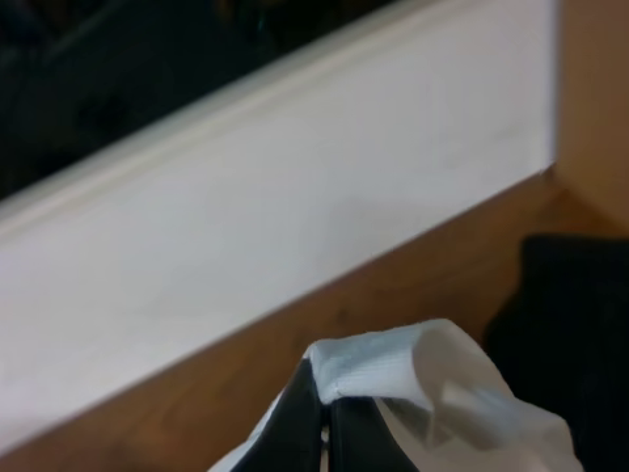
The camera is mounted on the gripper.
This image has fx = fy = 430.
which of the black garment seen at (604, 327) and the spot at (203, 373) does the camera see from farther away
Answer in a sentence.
Of the black garment seen at (604, 327) and the spot at (203, 373), the more remote from the camera is the spot at (203, 373).

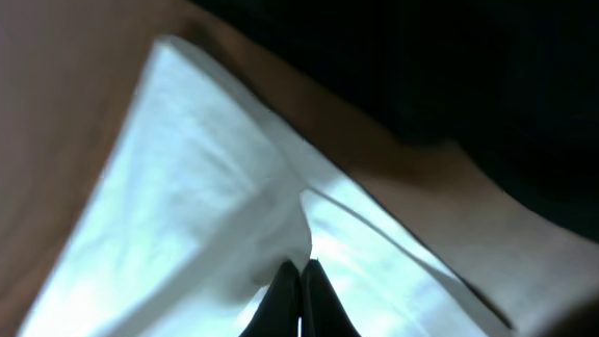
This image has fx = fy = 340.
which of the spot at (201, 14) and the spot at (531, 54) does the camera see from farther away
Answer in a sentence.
Of the spot at (201, 14) and the spot at (531, 54), the more remote from the camera is the spot at (201, 14).

